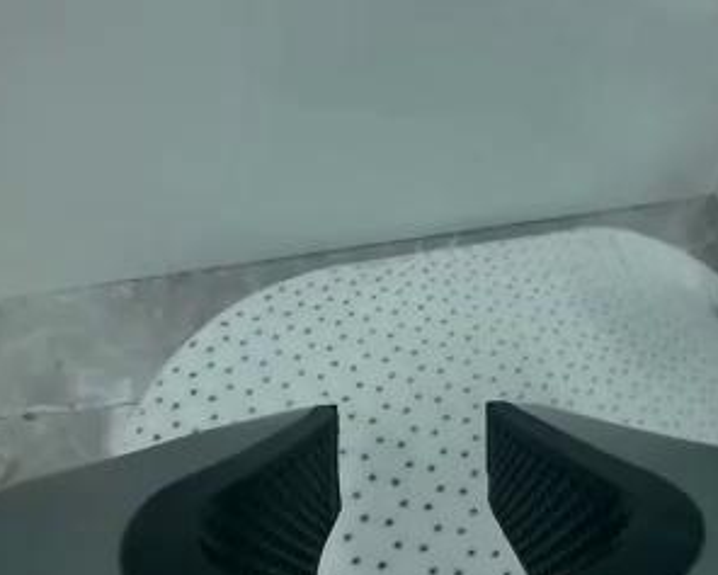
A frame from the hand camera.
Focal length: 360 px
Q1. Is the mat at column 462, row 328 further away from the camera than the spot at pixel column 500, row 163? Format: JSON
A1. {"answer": false}

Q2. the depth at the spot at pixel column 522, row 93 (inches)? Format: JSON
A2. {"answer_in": 11.2}

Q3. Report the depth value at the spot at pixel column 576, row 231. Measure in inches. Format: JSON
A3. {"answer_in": 16.2}

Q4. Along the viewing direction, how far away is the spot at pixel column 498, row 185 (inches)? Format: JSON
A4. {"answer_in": 14.3}

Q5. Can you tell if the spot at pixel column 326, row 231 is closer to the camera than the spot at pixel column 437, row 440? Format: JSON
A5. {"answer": false}

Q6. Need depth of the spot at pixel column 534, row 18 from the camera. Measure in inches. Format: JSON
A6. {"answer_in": 9.0}

